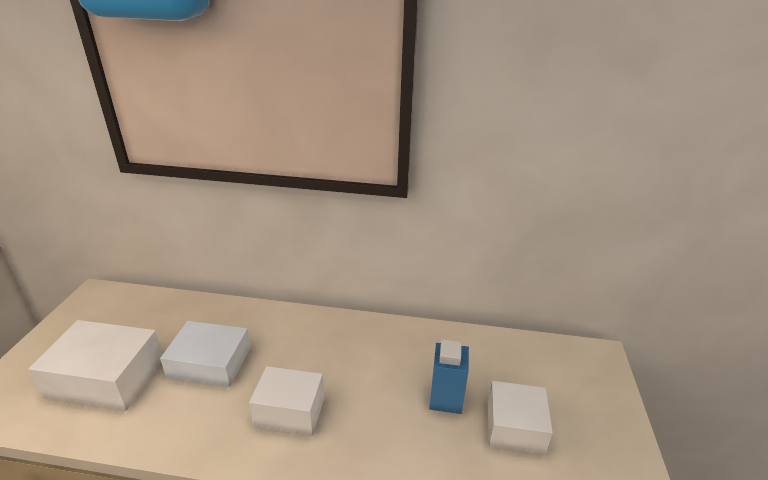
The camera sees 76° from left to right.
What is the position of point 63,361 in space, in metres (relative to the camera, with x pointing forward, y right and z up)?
(1.489, -0.969, -0.367)

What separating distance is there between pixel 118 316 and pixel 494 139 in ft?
4.94

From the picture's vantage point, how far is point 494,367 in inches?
65.98

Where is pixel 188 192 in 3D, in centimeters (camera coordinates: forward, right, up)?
(181.2, -71.9, 17.5)

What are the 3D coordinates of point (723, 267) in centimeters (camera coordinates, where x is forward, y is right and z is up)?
(164.2, 113.2, -9.2)

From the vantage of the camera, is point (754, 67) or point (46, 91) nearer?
point (754, 67)

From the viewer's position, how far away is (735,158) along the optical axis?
1449mm

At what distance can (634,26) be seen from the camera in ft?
4.29

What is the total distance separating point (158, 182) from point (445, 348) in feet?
3.92

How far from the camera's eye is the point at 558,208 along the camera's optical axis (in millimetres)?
1620

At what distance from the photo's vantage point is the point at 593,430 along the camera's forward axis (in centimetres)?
147.3

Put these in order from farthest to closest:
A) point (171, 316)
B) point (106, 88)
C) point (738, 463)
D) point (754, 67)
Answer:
point (738, 463)
point (171, 316)
point (106, 88)
point (754, 67)

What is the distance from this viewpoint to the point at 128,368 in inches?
58.55

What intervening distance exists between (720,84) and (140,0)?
5.124 ft

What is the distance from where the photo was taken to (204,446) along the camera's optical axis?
1402 millimetres

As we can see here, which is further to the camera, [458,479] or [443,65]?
[443,65]

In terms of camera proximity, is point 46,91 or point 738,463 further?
point 738,463

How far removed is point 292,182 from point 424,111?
1.628ft

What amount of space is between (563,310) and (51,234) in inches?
81.41

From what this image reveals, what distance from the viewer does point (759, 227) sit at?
155.0cm

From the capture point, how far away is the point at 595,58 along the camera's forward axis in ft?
4.47

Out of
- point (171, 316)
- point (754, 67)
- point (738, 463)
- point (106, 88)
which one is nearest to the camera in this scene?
point (754, 67)

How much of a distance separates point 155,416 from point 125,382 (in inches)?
5.36
